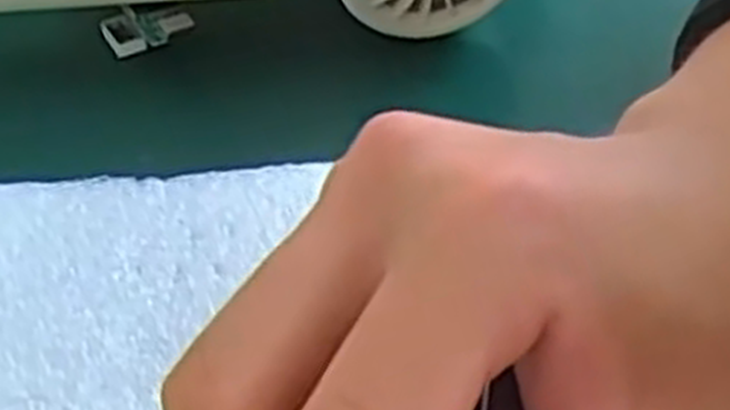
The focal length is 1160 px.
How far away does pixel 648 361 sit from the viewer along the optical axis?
163 millimetres

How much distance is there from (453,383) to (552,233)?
24 mm

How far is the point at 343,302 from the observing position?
162 mm

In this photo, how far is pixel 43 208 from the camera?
27.7cm

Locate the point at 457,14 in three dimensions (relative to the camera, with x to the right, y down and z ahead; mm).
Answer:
(27, -54, 328)

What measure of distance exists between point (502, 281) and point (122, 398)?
0.392ft

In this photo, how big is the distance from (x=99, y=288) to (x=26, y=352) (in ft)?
0.068

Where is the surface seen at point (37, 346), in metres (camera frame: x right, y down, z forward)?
(-0.069, 0.030, 0.253)

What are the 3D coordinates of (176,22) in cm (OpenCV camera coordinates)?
(-5.1, -5.0, 31.9)

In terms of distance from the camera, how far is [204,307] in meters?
0.260

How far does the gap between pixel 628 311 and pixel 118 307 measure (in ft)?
0.439

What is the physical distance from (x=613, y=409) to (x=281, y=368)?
0.153 ft

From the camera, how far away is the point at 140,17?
32.7 centimetres

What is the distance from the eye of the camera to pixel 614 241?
0.160 m

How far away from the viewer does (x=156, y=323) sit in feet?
0.842

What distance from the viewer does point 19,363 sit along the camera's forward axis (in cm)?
25.0

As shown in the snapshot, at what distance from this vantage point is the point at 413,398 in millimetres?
146

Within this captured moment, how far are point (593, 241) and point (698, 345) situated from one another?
24mm
